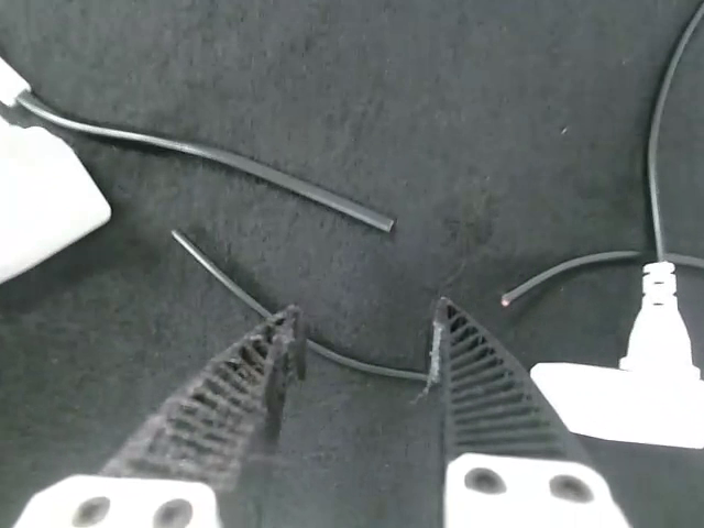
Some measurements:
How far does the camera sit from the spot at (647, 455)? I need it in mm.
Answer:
175
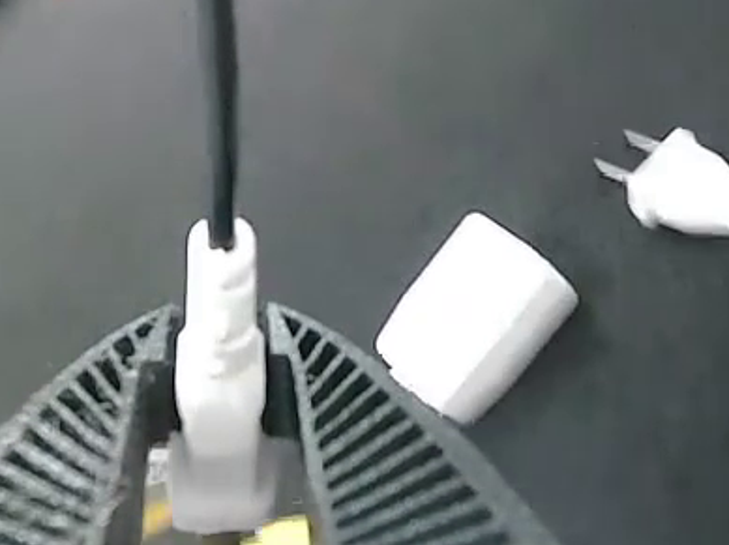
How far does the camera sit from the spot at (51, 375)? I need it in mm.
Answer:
398
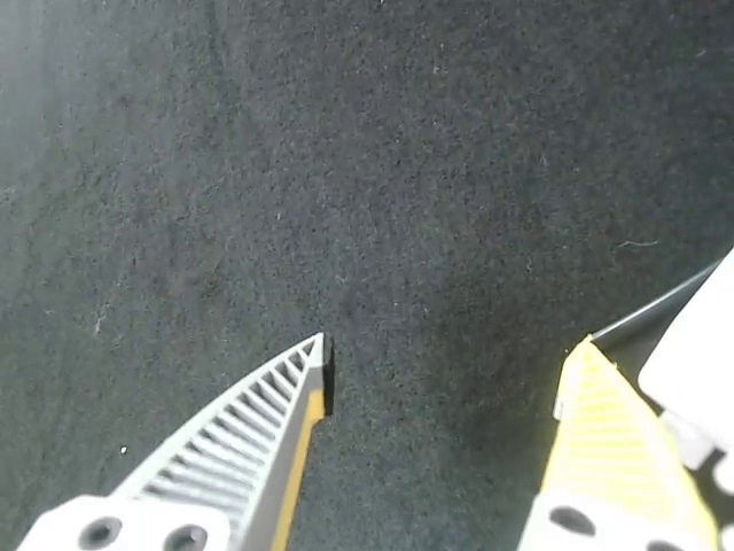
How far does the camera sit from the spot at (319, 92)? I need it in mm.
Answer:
190
